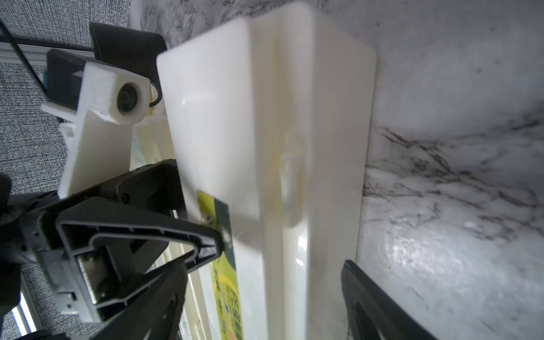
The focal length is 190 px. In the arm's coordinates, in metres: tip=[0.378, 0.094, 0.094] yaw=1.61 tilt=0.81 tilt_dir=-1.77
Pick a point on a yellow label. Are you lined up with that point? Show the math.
Yellow label: pixel (225, 282)
Going straight down, the gripper lands at: (266, 274)
Gap right in the image: about -0.032 m
Gap up in the image: about -0.026 m
Image right, in the arm's axes = (cos(yaw), sin(yaw)) = (cos(1.61), sin(1.61)) = (-0.039, 0.999)
Image up, in the arm's axes = (-sin(yaw), cos(yaw)) = (-0.999, -0.039)
Move = gap right * image right + gap up * image up = -0.032 * (-0.039, 0.999) + (-0.026) * (-0.999, -0.039) = (0.027, -0.031) m
New position = tip + move = (0.378, 0.094) + (0.027, -0.031) = (0.405, 0.063) m
Distance to move = sqrt(0.027^2 + (-0.031)^2) = 0.041 m
Lined up (within 0.02 m)? 0.041 >= 0.02, so no
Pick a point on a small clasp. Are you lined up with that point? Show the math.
Small clasp: pixel (290, 188)
Going straight down, the gripper lands at: (266, 274)
Gap right in the image: about 0.008 m
Gap up in the image: about 0.044 m
Image right, in the arm's axes = (cos(yaw), sin(yaw)) = (cos(1.61), sin(1.61)) = (-0.039, 0.999)
Image up, in the arm's axes = (-sin(yaw), cos(yaw)) = (-0.999, -0.039)
Move = gap right * image right + gap up * image up = 0.008 * (-0.039, 0.999) + 0.044 * (-0.999, -0.039) = (-0.044, 0.006) m
New position = tip + move = (0.378, 0.094) + (-0.044, 0.006) = (0.334, 0.100) m
Distance to move = sqrt((-0.044)^2 + 0.006^2) = 0.044 m
Lined up (within 0.02 m)? 0.044 >= 0.02, so no
